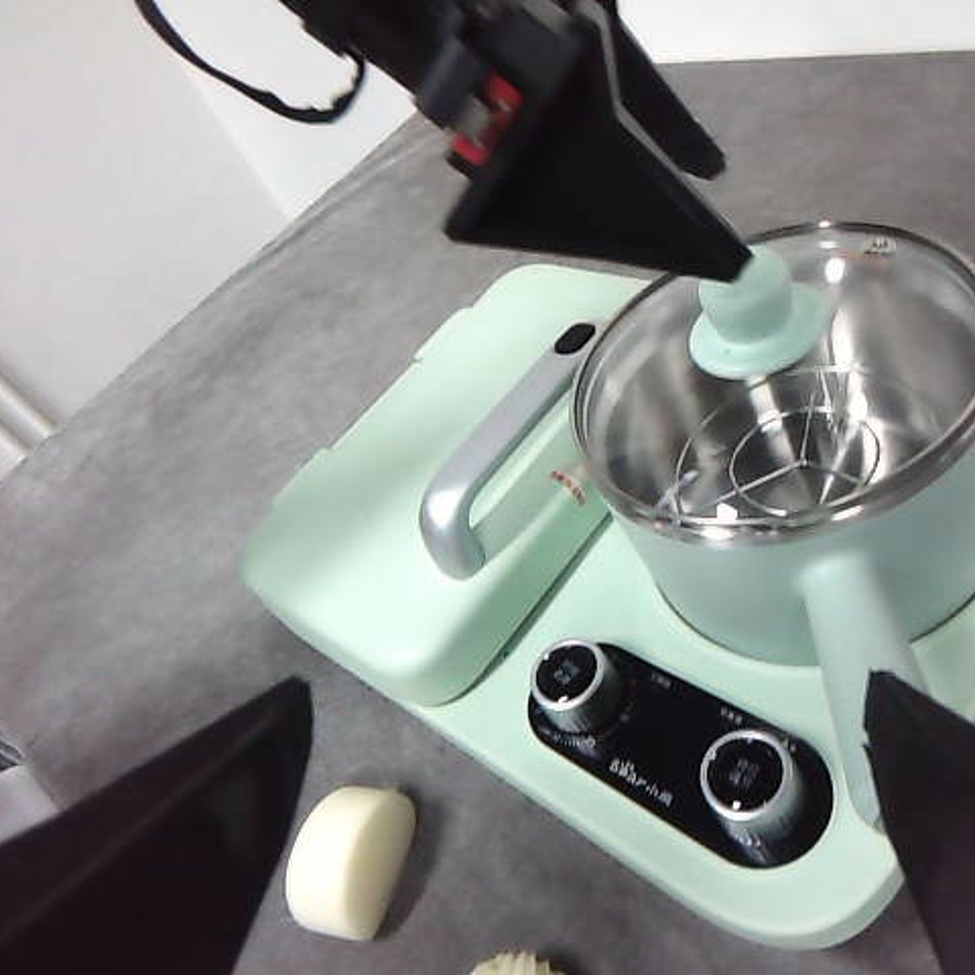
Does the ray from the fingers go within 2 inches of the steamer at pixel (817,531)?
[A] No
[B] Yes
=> A
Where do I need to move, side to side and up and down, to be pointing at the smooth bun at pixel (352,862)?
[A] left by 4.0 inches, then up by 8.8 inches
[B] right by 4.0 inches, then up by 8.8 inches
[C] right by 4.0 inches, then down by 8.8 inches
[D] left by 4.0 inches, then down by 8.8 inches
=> D
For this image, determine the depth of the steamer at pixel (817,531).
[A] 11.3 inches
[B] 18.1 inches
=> A
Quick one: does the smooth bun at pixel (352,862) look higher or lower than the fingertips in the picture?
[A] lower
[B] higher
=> A
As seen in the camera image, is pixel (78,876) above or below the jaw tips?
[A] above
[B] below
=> B
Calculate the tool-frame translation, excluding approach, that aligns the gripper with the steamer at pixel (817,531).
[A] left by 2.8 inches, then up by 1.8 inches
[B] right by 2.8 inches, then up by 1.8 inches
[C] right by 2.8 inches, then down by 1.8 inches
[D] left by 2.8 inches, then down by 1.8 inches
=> C
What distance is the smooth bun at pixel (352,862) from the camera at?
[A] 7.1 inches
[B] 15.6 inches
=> B
